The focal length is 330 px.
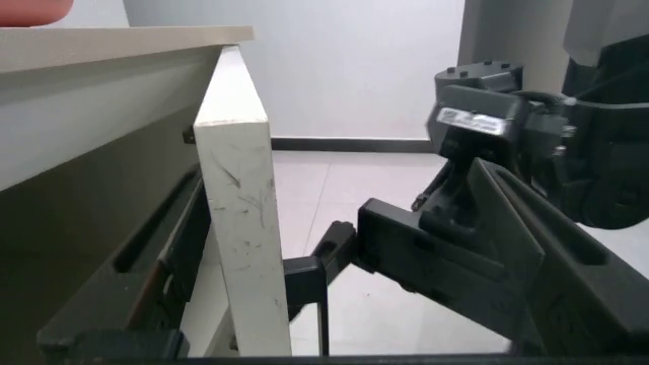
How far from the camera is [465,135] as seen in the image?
0.134 metres

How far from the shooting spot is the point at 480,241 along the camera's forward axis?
0.488 feet

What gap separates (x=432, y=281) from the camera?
0.547 ft

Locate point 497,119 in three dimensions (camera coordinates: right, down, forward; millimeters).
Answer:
(68, -26, 128)

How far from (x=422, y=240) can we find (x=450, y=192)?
0.028 m

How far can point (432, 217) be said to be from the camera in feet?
0.512

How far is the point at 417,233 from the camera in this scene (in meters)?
0.164

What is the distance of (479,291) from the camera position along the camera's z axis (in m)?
0.150

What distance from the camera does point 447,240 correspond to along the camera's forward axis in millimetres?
155

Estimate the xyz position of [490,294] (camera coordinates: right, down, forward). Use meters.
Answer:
(0.076, 0.049, 0.147)

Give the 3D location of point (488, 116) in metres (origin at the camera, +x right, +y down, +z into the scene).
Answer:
(0.066, -0.027, 0.130)

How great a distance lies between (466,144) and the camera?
13.9 cm

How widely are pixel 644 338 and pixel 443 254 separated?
0.097 metres

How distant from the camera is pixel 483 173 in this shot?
11.1 cm
